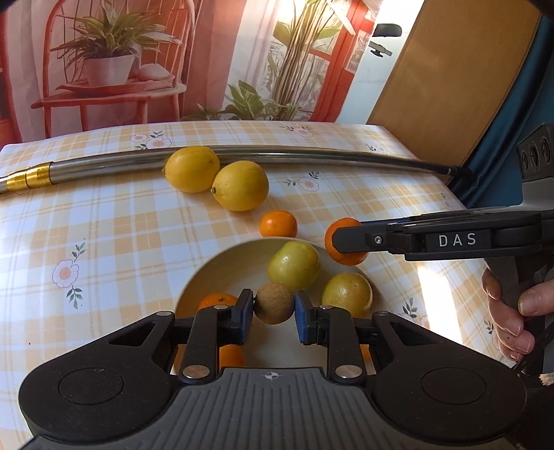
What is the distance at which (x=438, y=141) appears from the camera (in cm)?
58.7

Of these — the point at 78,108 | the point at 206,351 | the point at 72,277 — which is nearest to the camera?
the point at 206,351

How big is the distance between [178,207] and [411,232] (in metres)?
0.237

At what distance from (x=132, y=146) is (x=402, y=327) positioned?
1.267 ft

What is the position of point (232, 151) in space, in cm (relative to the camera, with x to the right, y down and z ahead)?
(-5.2, -10.7, 32.3)

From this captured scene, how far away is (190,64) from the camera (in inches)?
21.58

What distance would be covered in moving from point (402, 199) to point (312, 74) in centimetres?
49.0

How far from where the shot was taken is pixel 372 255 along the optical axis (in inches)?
11.97

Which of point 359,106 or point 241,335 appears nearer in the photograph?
point 241,335

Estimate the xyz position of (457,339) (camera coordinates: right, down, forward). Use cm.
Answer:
(24.0, 13.6, 25.1)

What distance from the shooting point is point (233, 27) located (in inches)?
19.44

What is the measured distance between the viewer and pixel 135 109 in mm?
583

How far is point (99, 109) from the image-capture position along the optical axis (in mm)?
537

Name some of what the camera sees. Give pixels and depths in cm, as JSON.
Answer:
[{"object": "tablecloth", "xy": [104, 224], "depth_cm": 23.4}, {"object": "kiwi", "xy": [273, 303], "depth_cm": 13.7}, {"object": "bowl", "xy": [221, 266], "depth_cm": 21.9}, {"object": "small orange", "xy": [278, 223], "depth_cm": 25.8}]

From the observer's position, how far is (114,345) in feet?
0.208

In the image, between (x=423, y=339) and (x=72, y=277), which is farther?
(x=72, y=277)

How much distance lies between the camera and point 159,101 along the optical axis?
0.596 m

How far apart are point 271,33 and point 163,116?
37.9cm
